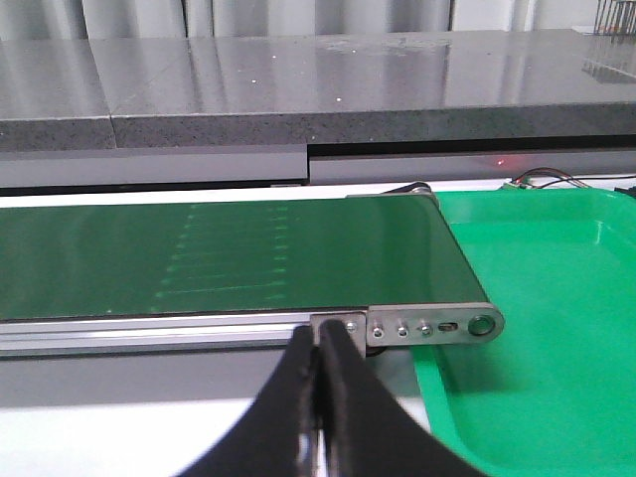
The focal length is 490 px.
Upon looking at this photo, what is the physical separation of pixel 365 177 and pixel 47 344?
1.350ft

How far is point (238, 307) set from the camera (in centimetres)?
29.4

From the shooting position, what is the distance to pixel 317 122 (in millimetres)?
557

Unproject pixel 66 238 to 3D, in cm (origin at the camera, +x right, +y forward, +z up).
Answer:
(-18.7, 37.0, -0.8)

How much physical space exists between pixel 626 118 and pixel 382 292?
0.45 metres

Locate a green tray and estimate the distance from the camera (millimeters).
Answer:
(537, 298), 400 millimeters

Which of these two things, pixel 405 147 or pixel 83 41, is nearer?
pixel 405 147

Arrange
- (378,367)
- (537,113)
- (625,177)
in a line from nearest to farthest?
(378,367) → (537,113) → (625,177)

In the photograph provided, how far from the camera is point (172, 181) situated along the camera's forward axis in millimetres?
603

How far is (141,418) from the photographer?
30.9 centimetres

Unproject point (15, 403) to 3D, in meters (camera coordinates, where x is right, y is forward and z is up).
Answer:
(-0.194, 0.320, -0.115)

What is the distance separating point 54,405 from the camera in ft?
1.04

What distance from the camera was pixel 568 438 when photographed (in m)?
0.28

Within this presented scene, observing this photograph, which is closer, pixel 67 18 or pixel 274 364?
pixel 274 364

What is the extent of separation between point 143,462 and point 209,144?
1.198 ft

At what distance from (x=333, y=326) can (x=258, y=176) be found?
0.51 m

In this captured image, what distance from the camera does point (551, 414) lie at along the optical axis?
29.9cm

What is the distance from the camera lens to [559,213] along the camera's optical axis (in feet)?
1.65
